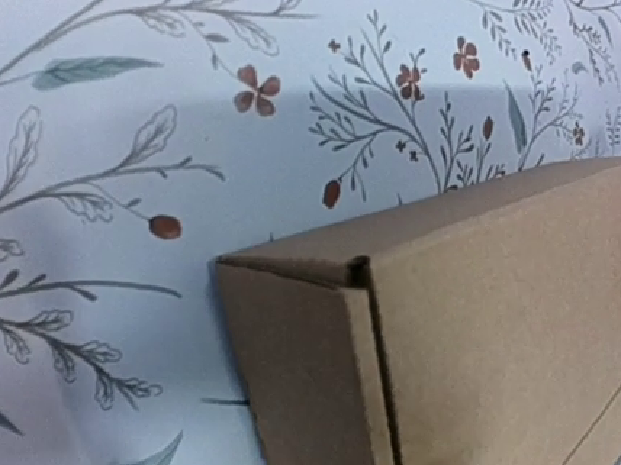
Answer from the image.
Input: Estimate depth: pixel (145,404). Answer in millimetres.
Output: 110 millimetres from the camera.
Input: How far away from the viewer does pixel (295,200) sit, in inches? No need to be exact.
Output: Close to 5 inches.
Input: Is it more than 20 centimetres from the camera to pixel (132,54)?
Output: No
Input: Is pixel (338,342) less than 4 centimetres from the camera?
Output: No
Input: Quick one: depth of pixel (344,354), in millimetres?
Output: Looks like 84 millimetres.
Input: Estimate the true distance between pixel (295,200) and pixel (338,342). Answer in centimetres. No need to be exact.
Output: About 6 centimetres, straight-line.
